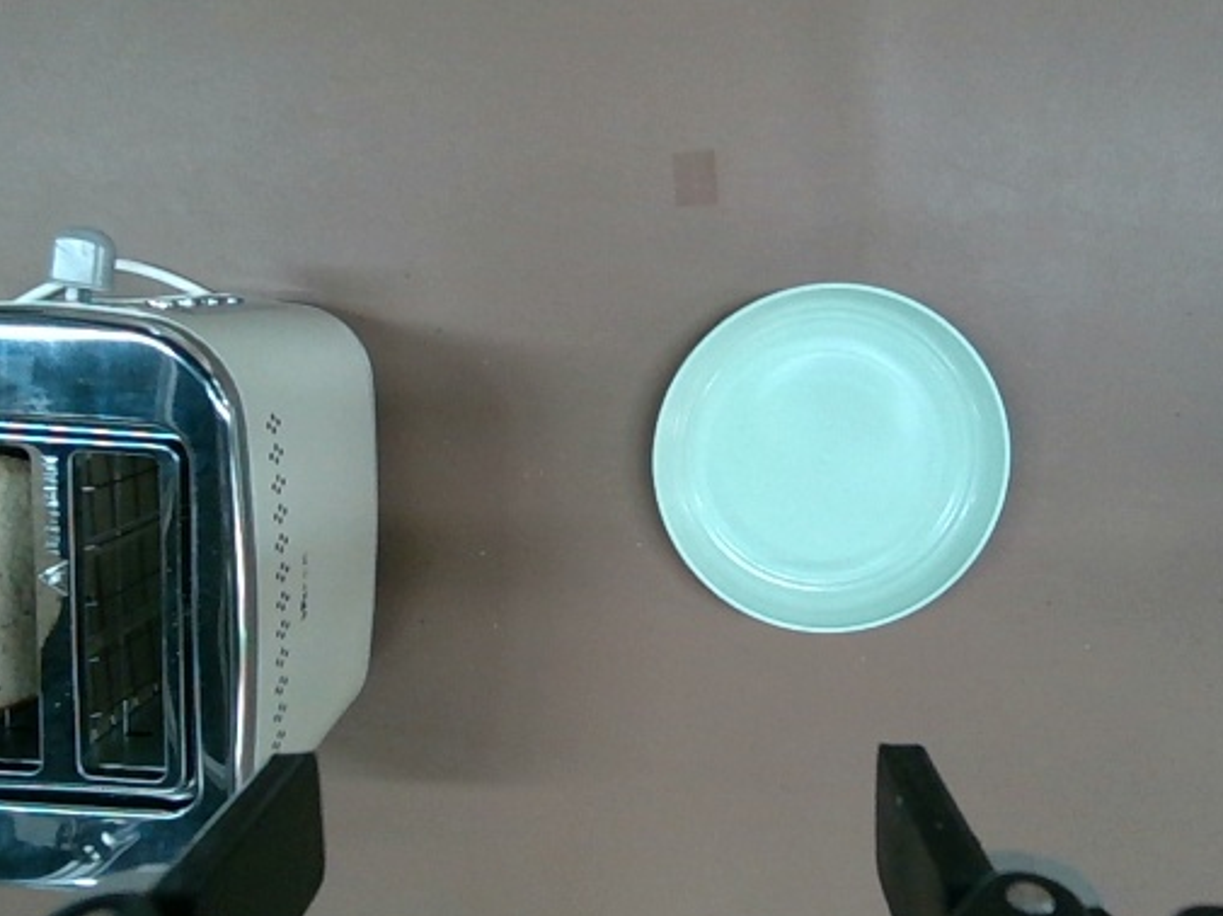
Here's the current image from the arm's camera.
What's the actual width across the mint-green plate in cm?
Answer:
19.9 centimeters
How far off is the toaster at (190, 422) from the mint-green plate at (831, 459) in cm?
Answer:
33.1 centimeters
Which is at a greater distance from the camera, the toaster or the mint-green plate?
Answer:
The mint-green plate
